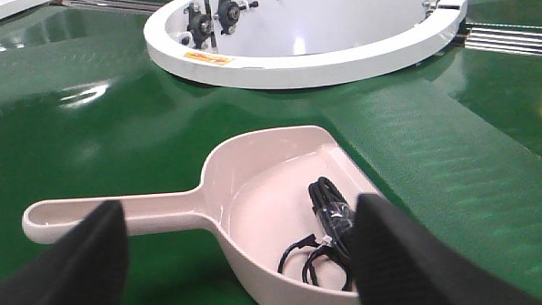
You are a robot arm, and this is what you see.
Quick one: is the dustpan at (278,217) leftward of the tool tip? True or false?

False.

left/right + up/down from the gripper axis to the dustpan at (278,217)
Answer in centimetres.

Right: 3.9 cm / down: 16.3 cm.

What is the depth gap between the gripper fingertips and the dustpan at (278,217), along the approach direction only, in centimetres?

About 24.1 cm.

